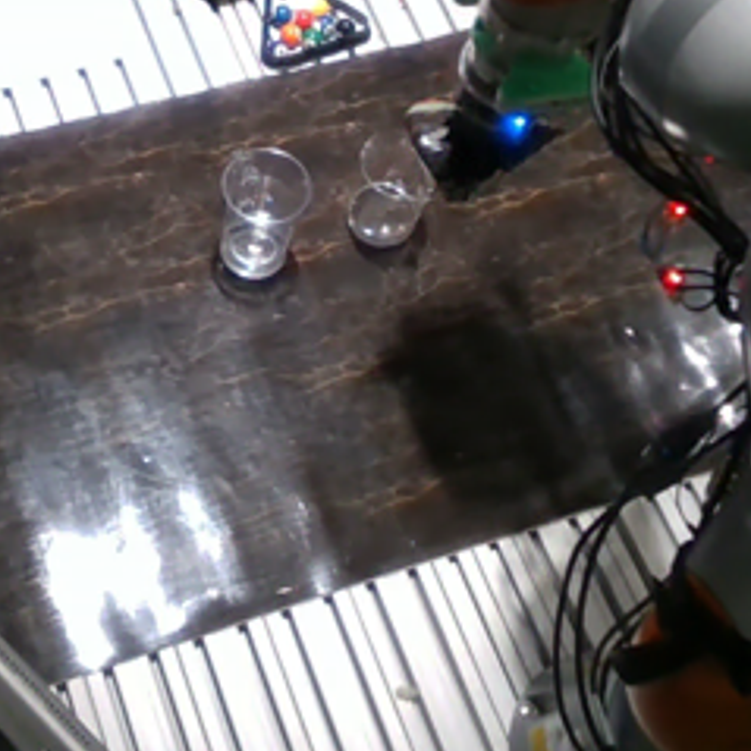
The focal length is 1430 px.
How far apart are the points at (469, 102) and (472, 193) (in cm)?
14.8
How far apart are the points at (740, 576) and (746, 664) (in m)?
0.058
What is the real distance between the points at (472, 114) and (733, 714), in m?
0.533
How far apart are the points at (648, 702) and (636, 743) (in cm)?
3.9
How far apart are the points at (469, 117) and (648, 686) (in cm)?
49.9
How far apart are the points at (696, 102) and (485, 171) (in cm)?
45.7
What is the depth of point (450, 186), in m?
1.325
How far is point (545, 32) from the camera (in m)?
1.076
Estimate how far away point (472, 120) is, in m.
1.212
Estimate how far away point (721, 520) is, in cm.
93.2
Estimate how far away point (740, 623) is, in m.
0.911
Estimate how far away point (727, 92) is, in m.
0.834
